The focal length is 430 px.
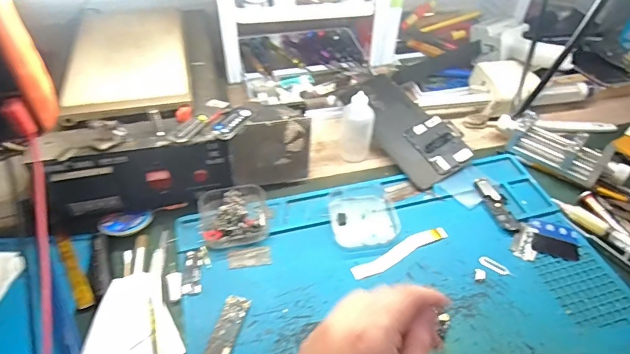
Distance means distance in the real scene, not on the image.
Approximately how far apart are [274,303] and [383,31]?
0.40 m

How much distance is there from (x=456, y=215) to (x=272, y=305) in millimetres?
201

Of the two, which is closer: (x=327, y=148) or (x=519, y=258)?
(x=519, y=258)

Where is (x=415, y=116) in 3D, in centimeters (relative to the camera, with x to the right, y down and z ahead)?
(11.7, -7.0, 50.1)

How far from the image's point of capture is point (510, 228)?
419 millimetres

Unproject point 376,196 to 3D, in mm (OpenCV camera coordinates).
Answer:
(63, 20, 440)

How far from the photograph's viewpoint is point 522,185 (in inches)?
18.04

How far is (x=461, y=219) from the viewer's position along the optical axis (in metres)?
0.42

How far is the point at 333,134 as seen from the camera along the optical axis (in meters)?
0.51

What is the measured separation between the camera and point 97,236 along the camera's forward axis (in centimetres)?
38.6

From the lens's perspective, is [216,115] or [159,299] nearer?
[159,299]

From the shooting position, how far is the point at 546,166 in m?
0.47

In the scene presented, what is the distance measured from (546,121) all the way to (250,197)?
374 mm

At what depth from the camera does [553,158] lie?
18.43 inches

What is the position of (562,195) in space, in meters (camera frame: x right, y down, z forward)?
(0.261, 0.020, 0.452)

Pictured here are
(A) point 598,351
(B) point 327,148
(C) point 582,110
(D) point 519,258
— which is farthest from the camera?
(C) point 582,110

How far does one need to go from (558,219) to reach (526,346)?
148 millimetres

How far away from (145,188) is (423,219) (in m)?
0.27

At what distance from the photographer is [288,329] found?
346 millimetres

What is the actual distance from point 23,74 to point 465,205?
38.8 centimetres

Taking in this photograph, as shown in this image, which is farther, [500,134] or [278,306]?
[500,134]

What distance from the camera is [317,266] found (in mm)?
388

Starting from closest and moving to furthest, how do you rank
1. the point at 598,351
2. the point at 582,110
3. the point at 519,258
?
the point at 598,351 < the point at 519,258 < the point at 582,110
